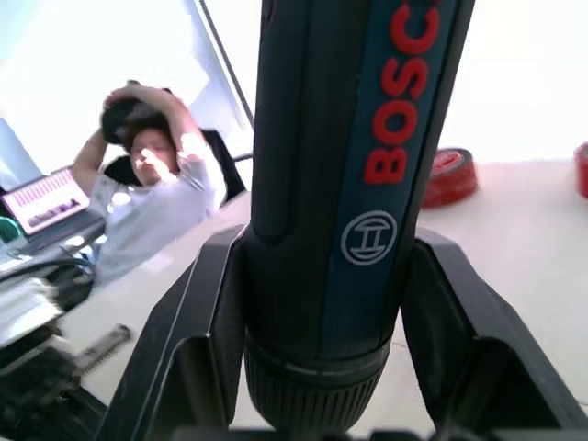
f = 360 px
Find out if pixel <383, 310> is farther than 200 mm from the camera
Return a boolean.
false
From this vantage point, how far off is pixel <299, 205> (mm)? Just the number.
65
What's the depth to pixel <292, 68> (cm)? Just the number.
5.9
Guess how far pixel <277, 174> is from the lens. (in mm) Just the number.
65
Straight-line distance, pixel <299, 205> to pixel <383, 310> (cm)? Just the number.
3.0
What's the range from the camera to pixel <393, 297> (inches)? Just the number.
3.0
